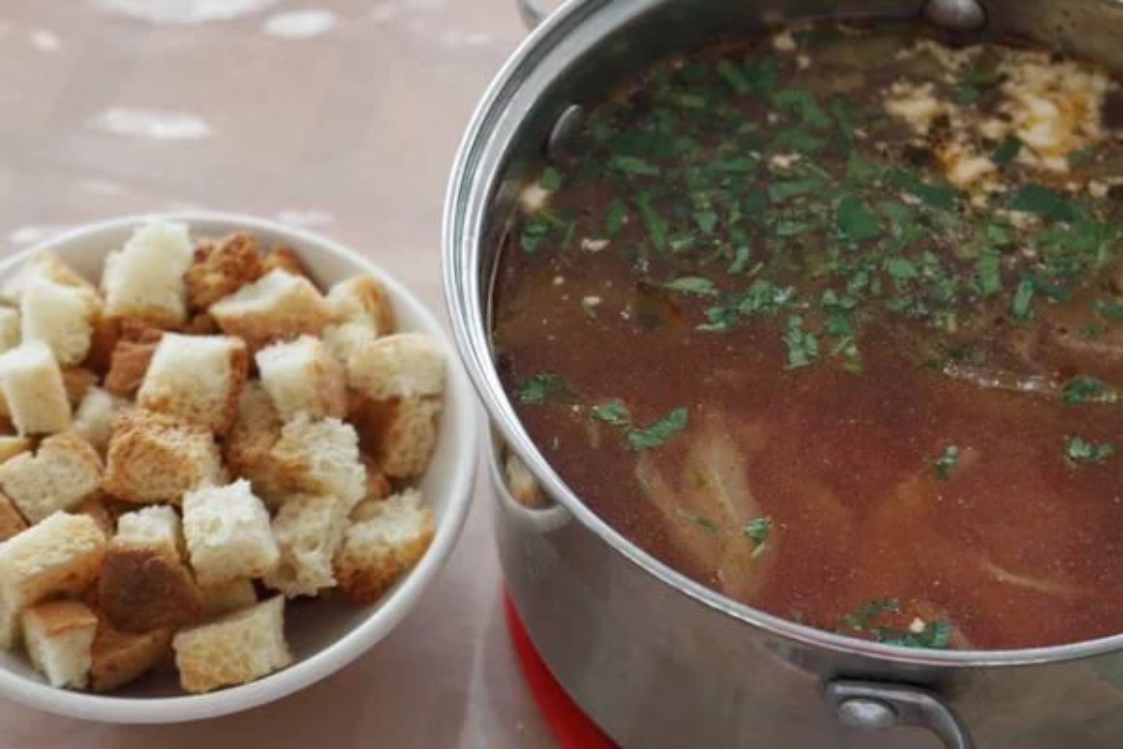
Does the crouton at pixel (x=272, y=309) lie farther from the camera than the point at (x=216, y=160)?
No.
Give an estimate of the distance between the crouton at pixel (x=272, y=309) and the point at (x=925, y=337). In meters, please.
About 0.136 m.
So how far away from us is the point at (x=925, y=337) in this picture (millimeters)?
About 414 mm.
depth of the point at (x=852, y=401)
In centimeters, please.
About 40.2 cm.
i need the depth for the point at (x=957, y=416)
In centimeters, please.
About 40.1 cm.
